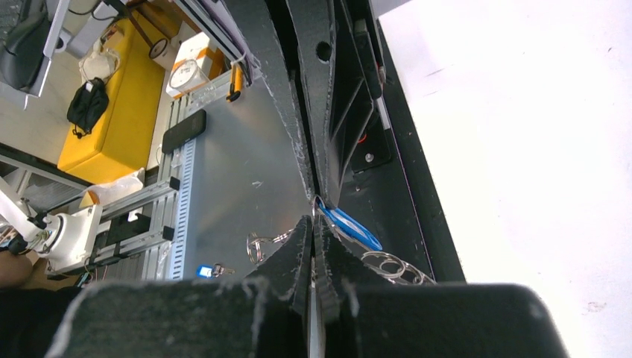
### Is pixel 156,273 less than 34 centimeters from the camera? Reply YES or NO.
NO.

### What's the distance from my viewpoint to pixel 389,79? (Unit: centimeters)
59.0 centimeters.

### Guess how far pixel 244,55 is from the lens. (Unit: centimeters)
77.6 centimeters.

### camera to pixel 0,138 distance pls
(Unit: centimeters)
194.8 centimeters.

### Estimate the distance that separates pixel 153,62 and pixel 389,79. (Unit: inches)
100.8 inches.

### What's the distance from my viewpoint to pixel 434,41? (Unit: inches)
22.9 inches.

